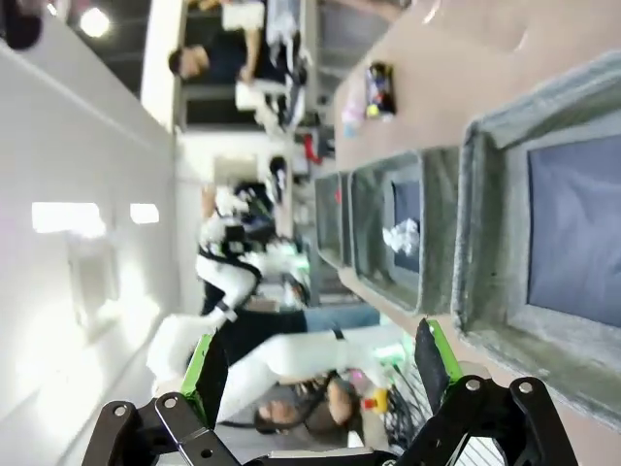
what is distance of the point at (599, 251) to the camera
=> Roughly 0.22 meters.
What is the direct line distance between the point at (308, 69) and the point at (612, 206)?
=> 1.71 meters
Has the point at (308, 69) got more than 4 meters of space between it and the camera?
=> no
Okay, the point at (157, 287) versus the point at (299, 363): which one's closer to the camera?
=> The point at (299, 363) is closest.
